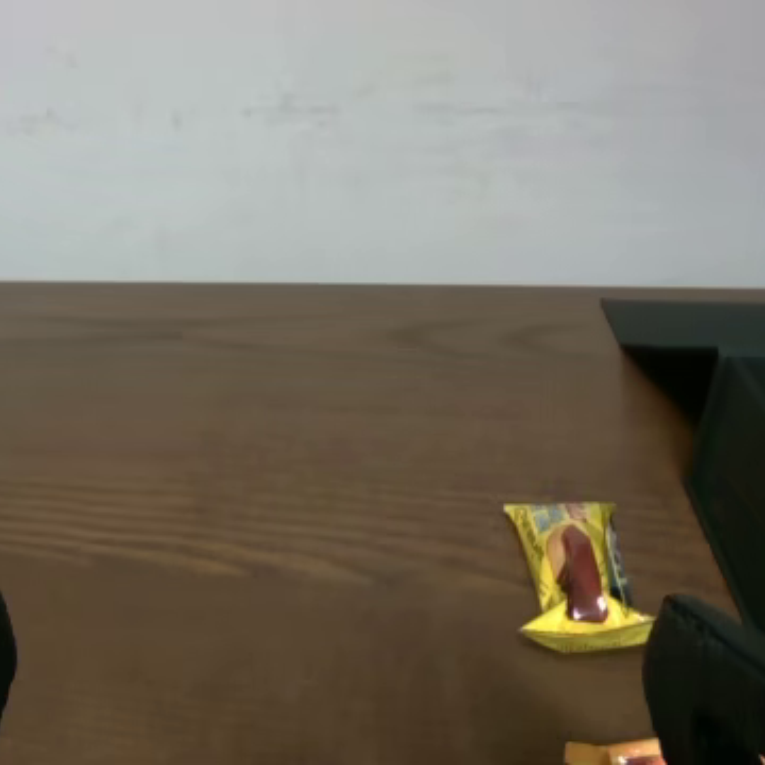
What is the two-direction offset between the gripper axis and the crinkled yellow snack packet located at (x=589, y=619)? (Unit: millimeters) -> right: 105, down: 131
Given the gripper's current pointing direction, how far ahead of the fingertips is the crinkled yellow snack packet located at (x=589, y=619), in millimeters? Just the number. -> 132
